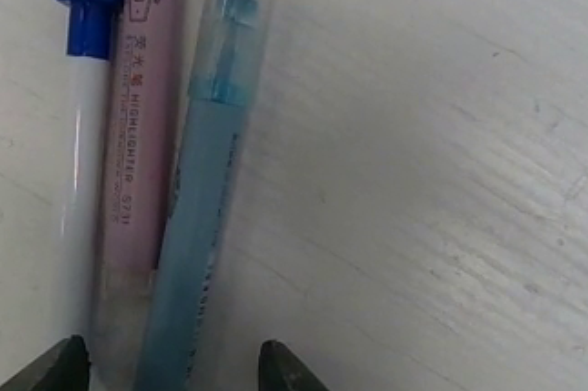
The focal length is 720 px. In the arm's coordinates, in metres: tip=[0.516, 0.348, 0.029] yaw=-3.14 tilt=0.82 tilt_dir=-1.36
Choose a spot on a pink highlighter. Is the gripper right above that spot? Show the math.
Pink highlighter: pixel (146, 95)
Spot straight below the gripper: (170, 357)
Error right in the image ~ -0.003 m
Error up in the image ~ 0.052 m
Image right, in the arm's axes = (cos(yaw), sin(yaw)) = (cos(-3.14), sin(-3.14)) = (-1.000, -0.002)
Image up, in the arm's axes = (-sin(yaw), cos(yaw)) = (0.002, -1.000)
Move = error right * image right + error up * image up = -0.003 * (-1.000, -0.002) + 0.052 * (0.002, -1.000) = (0.003, -0.052) m
New position = tip + move = (0.516, 0.348) + (0.003, -0.052) = (0.519, 0.296) m
Length of the move = sqrt(0.003**2 + (-0.052)**2) = 0.052 m
Lined up (within 0.02 m)? 0.052 >= 0.02, so no
